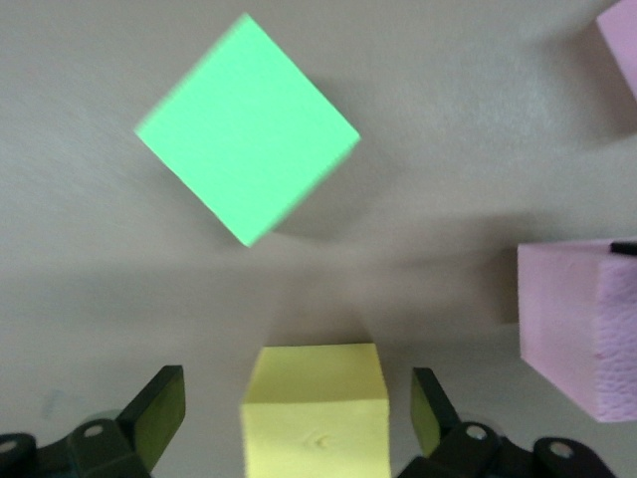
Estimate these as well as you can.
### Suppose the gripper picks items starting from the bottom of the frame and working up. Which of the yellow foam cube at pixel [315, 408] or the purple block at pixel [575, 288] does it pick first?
The yellow foam cube

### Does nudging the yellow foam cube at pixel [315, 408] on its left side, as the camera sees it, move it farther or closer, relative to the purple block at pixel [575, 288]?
Closer

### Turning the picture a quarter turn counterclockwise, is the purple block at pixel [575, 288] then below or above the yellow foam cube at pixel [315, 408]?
Above

